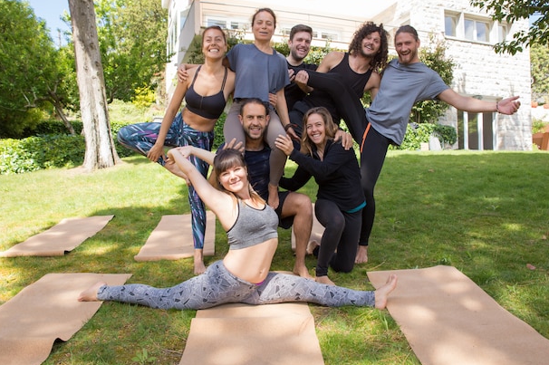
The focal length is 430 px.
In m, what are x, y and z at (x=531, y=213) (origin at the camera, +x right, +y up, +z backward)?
(3.22, -0.39, -5.44)

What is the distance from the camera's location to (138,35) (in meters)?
31.8

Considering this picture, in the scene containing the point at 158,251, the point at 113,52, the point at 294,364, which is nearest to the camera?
the point at 294,364

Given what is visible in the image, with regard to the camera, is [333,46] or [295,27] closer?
[295,27]

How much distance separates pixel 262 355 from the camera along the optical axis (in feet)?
7.85

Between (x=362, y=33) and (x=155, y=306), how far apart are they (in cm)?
289

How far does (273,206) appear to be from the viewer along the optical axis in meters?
3.54

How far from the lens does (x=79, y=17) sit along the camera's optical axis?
988 cm

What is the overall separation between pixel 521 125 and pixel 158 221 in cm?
1734

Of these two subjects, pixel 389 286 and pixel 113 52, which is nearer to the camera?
pixel 389 286

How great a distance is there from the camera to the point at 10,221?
593cm

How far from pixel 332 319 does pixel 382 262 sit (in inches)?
54.8

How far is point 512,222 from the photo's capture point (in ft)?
16.9

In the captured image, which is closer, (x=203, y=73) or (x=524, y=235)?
(x=203, y=73)

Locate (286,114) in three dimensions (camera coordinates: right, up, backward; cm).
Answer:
(11, 59, -373)

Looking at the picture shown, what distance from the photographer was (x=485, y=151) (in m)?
11.9

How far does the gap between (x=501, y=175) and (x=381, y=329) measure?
6168mm

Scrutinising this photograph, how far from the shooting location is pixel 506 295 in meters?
3.18

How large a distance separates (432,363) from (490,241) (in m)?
2.65

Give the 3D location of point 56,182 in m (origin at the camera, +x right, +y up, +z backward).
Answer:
(-4.64, 0.00, -9.16)

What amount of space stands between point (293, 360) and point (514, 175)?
6827 millimetres

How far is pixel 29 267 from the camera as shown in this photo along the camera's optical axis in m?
4.08

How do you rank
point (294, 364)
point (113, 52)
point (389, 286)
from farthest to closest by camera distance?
point (113, 52), point (389, 286), point (294, 364)
